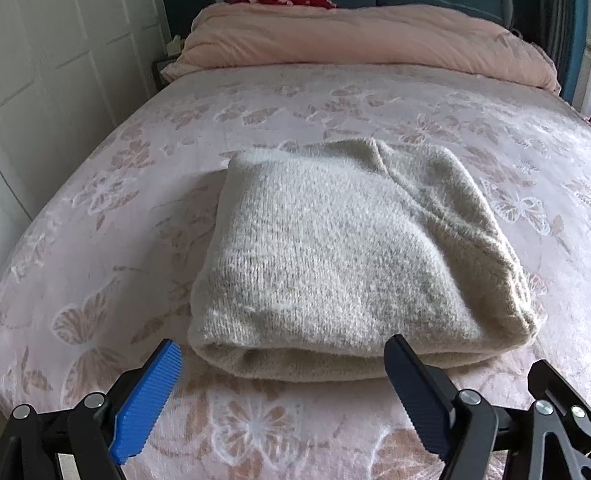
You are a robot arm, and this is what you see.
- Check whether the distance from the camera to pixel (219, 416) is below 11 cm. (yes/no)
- no
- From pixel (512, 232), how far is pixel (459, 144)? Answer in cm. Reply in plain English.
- Just about 20.5 cm.
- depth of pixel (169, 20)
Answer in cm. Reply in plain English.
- I'd estimate 145.3 cm.
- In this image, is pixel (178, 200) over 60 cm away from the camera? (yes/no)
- no
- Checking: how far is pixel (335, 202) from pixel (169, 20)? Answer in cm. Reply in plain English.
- ~215.6 cm
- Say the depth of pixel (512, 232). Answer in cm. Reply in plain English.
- About 26.6 cm.
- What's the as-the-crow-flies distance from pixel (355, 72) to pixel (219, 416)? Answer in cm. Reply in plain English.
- Roughly 83.5 cm.
